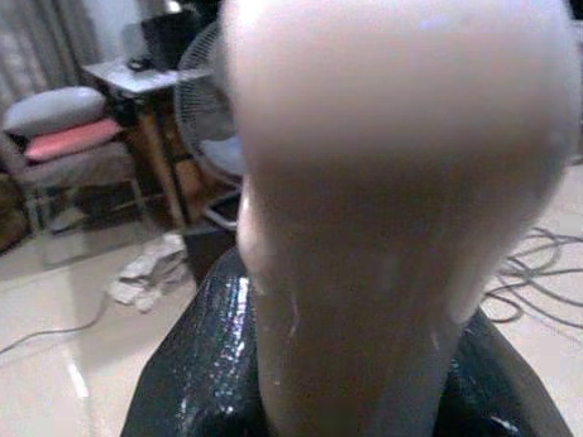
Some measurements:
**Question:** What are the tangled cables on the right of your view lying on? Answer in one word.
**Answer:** Floor

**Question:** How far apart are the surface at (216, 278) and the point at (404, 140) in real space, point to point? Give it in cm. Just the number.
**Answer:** 3.3

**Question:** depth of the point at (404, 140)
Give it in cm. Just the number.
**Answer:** 5.1

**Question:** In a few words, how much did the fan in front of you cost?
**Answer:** Can't tell from a photo

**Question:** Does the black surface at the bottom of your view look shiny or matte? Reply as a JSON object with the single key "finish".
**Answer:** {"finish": "shiny"}

